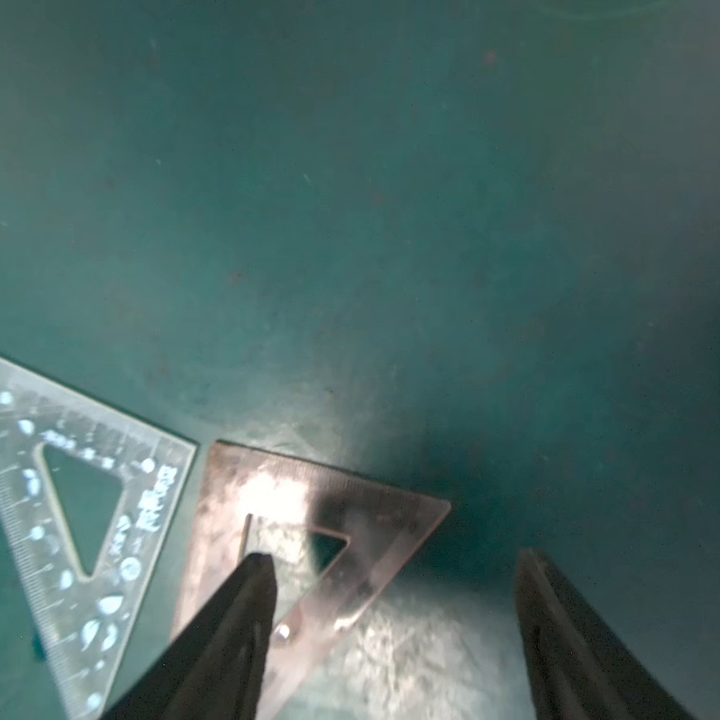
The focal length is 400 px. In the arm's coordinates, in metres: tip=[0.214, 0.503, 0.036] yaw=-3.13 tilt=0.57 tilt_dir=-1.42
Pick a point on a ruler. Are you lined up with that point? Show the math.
Ruler: at (26, 413)
Spot straight below the gripper: (390, 546)
Gap right in the image ≈ -0.119 m
Gap up in the image ≈ 0.034 m
Image right, in the arm's axes = (cos(yaw), sin(yaw)) = (cos(-3.13), sin(-3.13)) = (-1.000, -0.012)
Image up, in the arm's axes = (-sin(yaw), cos(yaw)) = (0.012, -1.000)
Move = gap right * image right + gap up * image up = -0.119 * (-1.000, -0.012) + 0.034 * (0.012, -1.000) = (0.119, -0.033) m
New position = tip + move = (0.214, 0.503) + (0.119, -0.033) = (0.333, 0.470) m
Length of the move = sqrt(0.119^2 + (-0.033)^2) = 0.123 m
Lined up (within 0.02 m)? 0.123 >= 0.02, so no
